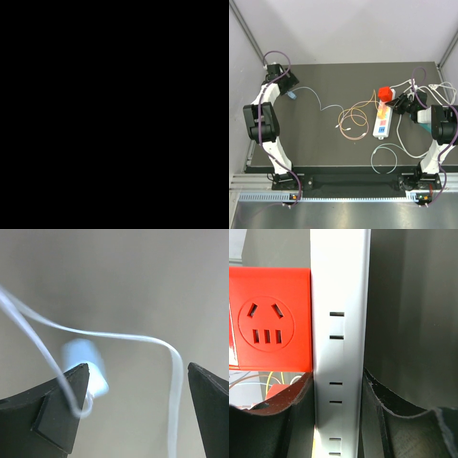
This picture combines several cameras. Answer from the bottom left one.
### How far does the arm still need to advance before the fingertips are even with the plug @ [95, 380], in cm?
3.1 centimetres

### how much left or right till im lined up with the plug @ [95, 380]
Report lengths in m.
0.052 metres to the left

